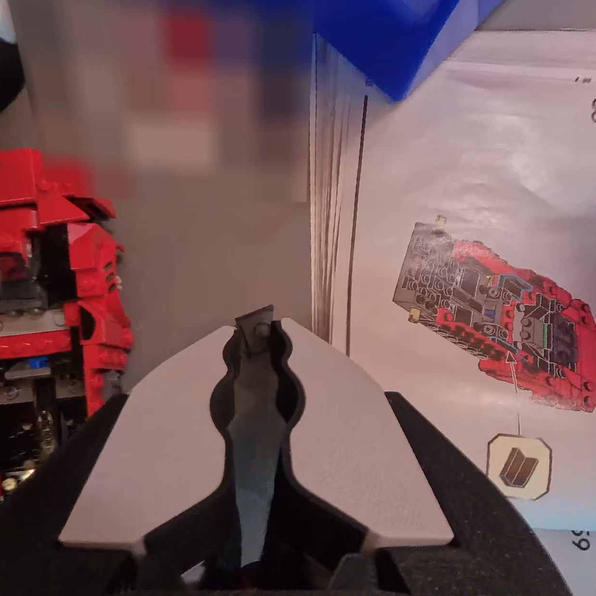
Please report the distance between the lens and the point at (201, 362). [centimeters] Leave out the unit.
10.2
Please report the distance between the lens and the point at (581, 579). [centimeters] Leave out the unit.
13.8
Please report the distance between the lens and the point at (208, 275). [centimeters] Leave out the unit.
15.4
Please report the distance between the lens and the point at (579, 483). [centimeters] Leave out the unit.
12.6
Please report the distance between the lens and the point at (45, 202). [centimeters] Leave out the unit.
12.1
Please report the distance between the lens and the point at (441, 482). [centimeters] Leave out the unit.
7.1
